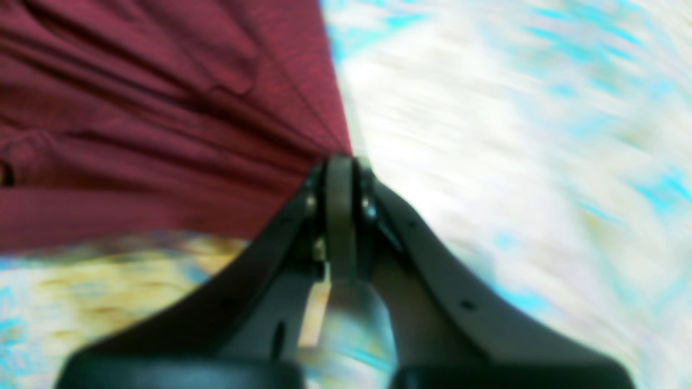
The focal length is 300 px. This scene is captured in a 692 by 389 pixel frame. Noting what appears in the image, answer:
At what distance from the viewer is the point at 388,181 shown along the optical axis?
0.466 feet

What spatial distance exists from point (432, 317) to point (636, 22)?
17.8 centimetres

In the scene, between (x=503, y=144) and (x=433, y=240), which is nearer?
(x=433, y=240)

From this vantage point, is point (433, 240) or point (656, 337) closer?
point (433, 240)

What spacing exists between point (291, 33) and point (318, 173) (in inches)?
3.28

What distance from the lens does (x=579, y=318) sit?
5.03 inches

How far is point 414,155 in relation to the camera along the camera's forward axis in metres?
0.142

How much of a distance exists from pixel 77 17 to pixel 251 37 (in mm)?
90

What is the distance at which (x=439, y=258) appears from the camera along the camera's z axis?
0.232ft

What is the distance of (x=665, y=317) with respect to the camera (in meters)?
0.124

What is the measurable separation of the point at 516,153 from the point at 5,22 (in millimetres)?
266

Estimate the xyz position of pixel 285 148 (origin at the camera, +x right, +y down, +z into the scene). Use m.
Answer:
(-0.028, -0.022, 0.137)

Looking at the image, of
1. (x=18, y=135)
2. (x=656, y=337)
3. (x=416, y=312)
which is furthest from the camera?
(x=18, y=135)

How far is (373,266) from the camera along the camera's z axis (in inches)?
3.82

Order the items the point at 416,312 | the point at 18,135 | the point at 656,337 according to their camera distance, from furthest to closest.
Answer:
the point at 18,135, the point at 656,337, the point at 416,312

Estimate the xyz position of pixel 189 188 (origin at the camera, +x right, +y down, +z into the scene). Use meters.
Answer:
(-0.073, -0.003, 0.139)

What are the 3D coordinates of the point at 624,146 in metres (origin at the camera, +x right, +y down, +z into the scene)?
(0.126, -0.022, 0.133)

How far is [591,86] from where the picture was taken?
13.7cm

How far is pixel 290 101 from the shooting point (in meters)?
0.138

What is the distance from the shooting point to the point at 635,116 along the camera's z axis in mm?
134

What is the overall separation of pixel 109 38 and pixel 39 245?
0.108m

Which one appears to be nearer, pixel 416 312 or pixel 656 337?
pixel 416 312

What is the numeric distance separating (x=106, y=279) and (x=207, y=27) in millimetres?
137
